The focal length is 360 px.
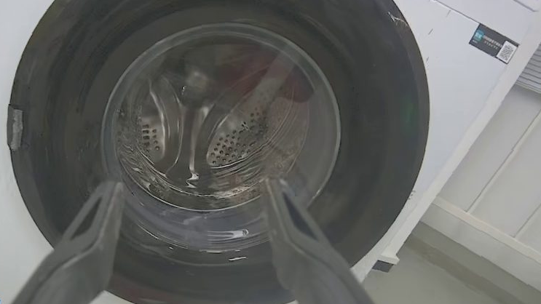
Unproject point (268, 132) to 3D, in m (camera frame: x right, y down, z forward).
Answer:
(-0.005, -0.027, 0.513)

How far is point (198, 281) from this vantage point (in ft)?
1.619

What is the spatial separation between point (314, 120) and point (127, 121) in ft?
0.796

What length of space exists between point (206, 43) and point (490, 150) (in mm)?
1763

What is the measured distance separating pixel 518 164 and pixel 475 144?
18.7 cm

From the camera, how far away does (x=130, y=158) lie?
469 millimetres

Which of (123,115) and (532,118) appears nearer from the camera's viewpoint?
(123,115)

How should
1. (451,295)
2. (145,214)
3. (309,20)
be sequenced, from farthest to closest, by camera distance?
1. (451,295)
2. (145,214)
3. (309,20)

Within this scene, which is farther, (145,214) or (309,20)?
(145,214)

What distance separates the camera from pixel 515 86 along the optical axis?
1741mm

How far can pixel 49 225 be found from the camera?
1.320ft

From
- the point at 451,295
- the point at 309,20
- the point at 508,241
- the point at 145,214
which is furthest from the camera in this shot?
the point at 508,241

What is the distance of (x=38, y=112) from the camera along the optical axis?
35.4 cm

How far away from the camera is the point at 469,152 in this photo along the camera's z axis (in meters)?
1.861

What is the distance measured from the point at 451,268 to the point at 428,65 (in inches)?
61.85

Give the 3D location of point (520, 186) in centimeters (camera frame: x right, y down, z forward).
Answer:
(108.3, 15.5, 176.5)

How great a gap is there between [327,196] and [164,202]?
0.234m

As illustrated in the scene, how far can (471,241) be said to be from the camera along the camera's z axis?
6.178 feet

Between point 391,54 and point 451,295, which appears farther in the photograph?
point 451,295

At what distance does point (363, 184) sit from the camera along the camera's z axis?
1.617 ft

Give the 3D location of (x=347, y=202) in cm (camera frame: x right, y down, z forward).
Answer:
(10.0, 6.8, 50.1)

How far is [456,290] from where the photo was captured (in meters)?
1.578

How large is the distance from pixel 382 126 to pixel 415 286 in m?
1.203
